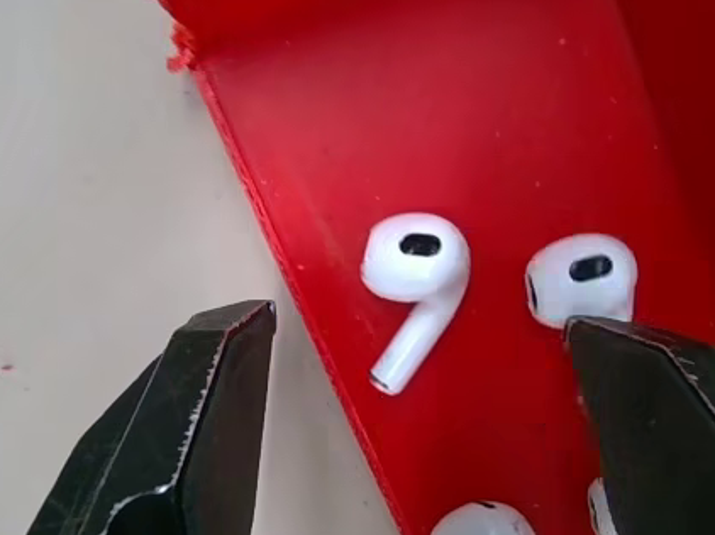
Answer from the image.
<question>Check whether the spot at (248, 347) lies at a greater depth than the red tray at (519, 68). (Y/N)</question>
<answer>N</answer>
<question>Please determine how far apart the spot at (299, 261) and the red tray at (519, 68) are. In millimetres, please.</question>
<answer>about 50 mm</answer>
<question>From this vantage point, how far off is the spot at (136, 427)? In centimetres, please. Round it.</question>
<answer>about 7 cm</answer>
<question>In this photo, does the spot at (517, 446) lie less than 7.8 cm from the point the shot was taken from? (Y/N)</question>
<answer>N</answer>
